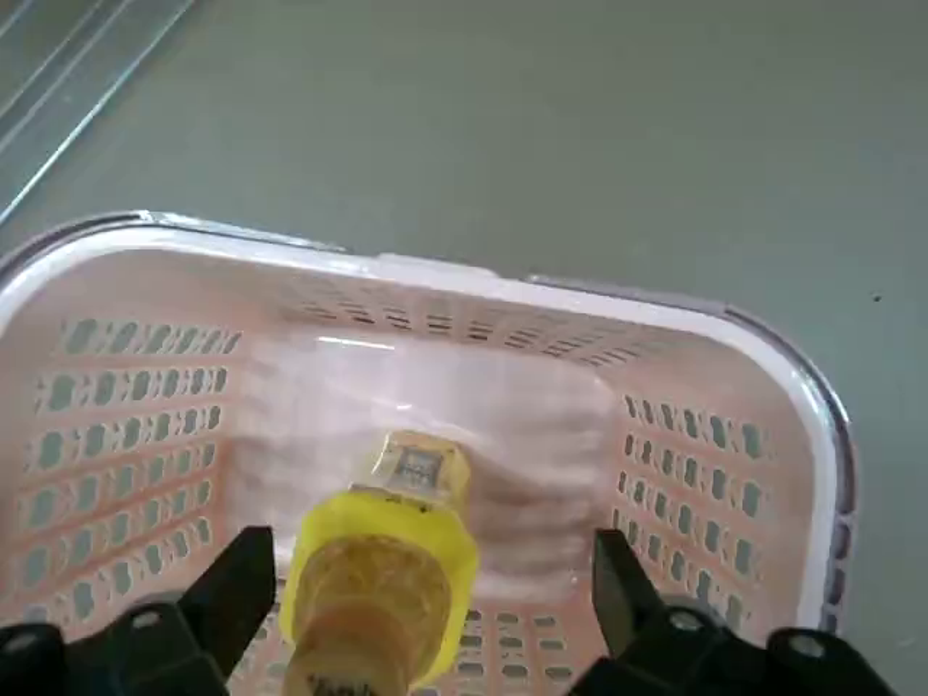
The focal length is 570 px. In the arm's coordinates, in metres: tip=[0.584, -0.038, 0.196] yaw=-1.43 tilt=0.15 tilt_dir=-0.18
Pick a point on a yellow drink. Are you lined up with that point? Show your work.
Yellow drink: at (380, 582)
Spot straight below the gripper: (439, 504)
Gap right in the picture ≈ -0.016 m
Gap up in the picture ≈ -0.013 m
Picture right, in the arm's axes = (cos(yaw), sin(yaw)) = (cos(-1.43), sin(-1.43)) = (0.140, -0.990)
Picture up, in the arm's axes = (-sin(yaw), cos(yaw)) = (0.990, 0.140)
Move = gap right × picture right + gap up × picture up = -0.016 × (0.140, -0.990) + (-0.013) × (0.990, 0.140) = (-0.015, 0.014) m
New position = tip + move = (0.584, -0.038) + (-0.015, 0.014) = (0.569, -0.024) m
Length of the move = √((-0.015)² + 0.014²) = 0.021 m
Lined up (within 0.02 m)? 0.021 ≥ 0.02, so no
